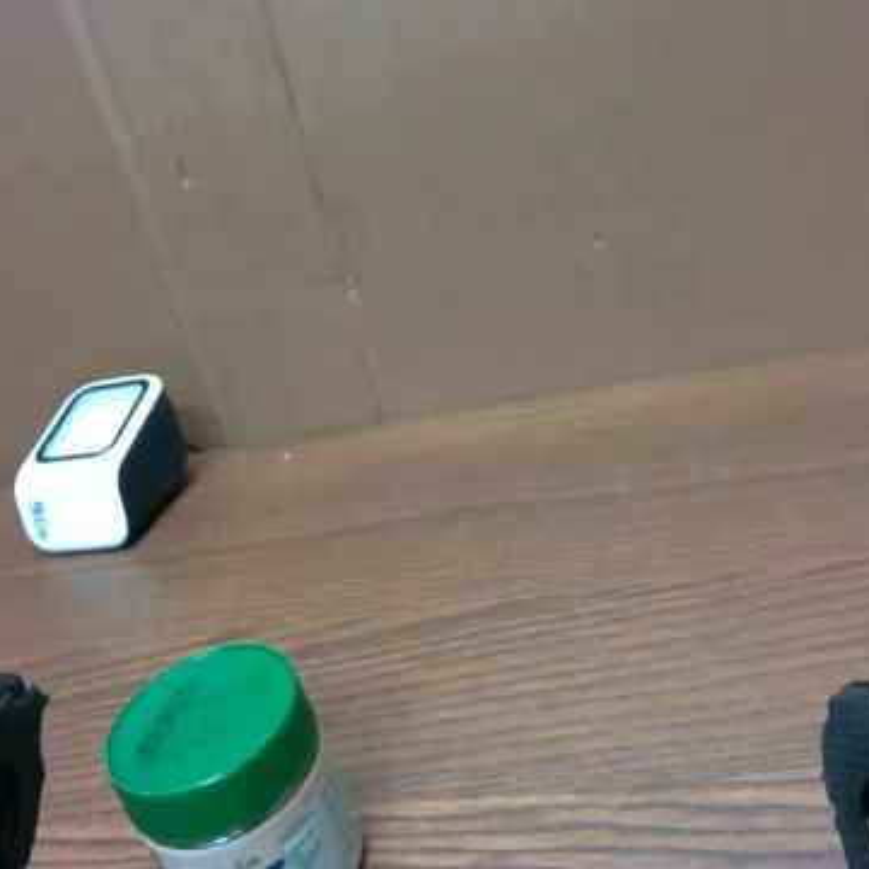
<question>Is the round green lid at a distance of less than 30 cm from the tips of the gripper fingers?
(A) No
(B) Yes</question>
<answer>(B) Yes</answer>
